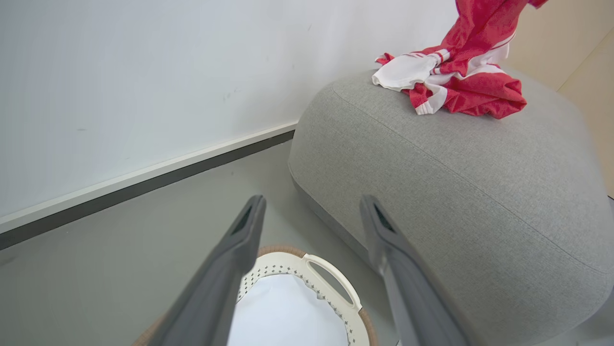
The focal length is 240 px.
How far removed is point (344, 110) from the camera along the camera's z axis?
416mm

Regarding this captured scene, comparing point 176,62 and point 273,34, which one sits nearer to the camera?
point 176,62

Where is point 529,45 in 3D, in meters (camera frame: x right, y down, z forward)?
(1.123, -0.698, 1.115)

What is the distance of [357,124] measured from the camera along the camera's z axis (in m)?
0.401

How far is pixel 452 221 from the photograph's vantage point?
1.094 feet

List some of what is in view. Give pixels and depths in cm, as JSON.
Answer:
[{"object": "clothing", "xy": [461, 82], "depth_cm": 36.5}, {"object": "seat", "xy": [455, 202], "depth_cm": 32.9}]

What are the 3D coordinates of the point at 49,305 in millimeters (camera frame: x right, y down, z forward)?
(-437, 206, 367)

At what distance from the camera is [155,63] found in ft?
1.343

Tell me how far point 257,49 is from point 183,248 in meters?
0.473

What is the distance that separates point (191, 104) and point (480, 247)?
591mm

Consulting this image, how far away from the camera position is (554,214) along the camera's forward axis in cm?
29.9

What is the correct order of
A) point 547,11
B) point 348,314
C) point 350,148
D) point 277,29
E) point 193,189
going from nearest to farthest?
point 348,314
point 350,148
point 277,29
point 193,189
point 547,11

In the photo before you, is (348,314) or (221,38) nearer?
(348,314)

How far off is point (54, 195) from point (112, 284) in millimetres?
204

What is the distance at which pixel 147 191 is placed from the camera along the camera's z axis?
0.560 metres

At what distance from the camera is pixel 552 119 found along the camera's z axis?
1.545 ft

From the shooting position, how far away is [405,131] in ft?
1.221

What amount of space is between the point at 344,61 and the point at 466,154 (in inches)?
22.84
